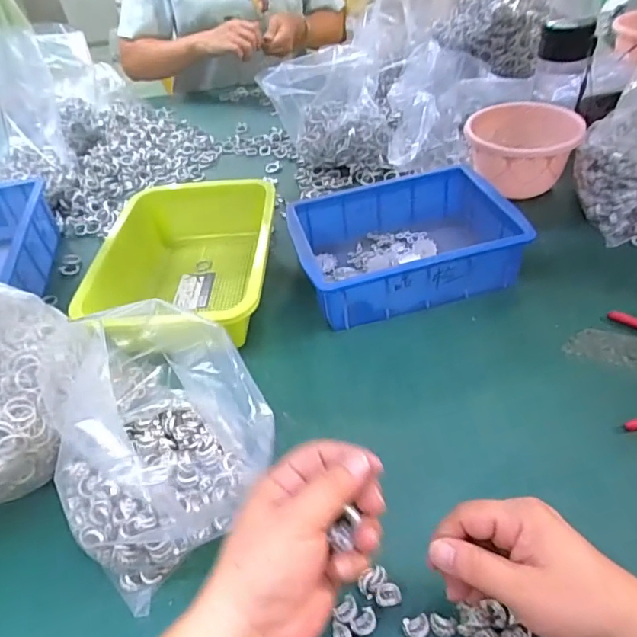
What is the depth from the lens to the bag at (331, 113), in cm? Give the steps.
Edge pixels: (257, 83), (380, 83)
True size across the line of sight ≈ 18.6 cm
Size in the image = 380 - 257 = 123 px
Focal length ≈ 510 px
Depth = focal length × true size / size in the image = 510 × 18.6 / 123 = 77.1 cm
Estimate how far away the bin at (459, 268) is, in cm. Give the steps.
Edge pixels: (303, 270), (524, 216)
True size across the line of sight ≈ 26.9 cm
Size in the image = √((524 - 303)² + (270 - 216)²) = 228 px
Depth = focal length × true size / size in the image = 510 × 26.9 / 228 = 60.2 cm
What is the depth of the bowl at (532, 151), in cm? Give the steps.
Edge pixels: (463, 131), (586, 131)
True size across the line of sight ≈ 16.7 cm
Size in the image = 586 - 463 = 123 px
Depth = focal length × true size / size in the image = 510 × 16.7 / 123 = 69.2 cm
